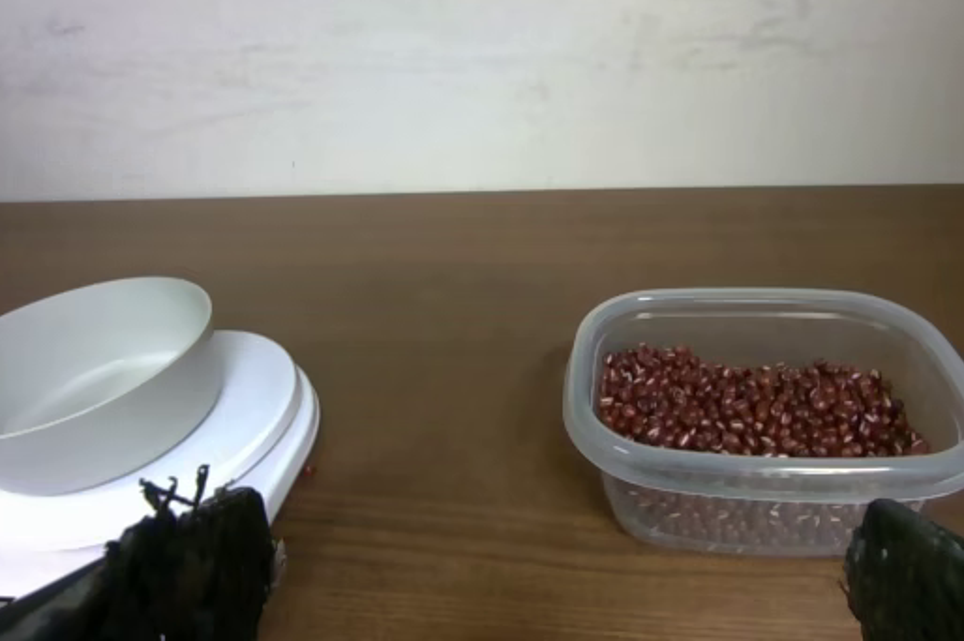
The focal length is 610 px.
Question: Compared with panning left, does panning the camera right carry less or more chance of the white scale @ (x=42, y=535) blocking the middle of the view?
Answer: Less

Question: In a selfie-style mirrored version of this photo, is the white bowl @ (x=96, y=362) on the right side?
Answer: Yes

